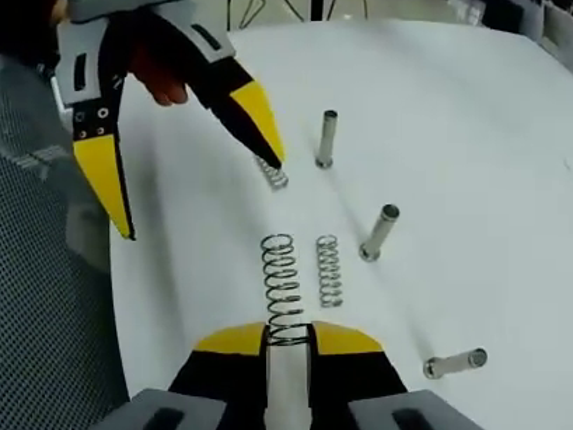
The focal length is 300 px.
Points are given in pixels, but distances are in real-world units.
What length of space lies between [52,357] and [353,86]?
42.4 cm

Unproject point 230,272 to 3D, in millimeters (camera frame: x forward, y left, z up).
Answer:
(213, 41, -42)

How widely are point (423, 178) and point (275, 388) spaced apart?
0.225 metres

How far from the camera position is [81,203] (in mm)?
236

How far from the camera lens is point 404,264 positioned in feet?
0.713

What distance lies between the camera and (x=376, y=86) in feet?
1.168

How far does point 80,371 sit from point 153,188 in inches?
6.91

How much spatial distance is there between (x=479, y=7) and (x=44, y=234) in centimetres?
511.2

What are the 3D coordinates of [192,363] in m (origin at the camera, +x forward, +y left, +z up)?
(0.077, 0.027, -0.044)

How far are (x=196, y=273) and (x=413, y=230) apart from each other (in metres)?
0.177

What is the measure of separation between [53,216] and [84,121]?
144 mm

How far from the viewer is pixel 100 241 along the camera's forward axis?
244 millimetres

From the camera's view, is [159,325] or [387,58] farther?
[387,58]

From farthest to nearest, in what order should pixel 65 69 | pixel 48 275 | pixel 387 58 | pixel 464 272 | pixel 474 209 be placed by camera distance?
pixel 387 58 > pixel 474 209 > pixel 464 272 > pixel 48 275 > pixel 65 69

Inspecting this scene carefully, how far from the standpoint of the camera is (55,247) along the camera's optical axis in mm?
189

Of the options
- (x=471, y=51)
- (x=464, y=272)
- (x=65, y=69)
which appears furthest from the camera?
(x=471, y=51)

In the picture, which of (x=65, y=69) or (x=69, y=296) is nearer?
(x=65, y=69)

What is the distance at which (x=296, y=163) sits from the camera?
274 millimetres

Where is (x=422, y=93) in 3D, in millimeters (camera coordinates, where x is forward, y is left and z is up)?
(354, -188, 164)

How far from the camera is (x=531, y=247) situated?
0.222 m

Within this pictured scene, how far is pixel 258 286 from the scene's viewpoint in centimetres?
20.8

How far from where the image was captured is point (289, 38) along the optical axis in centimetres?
43.4
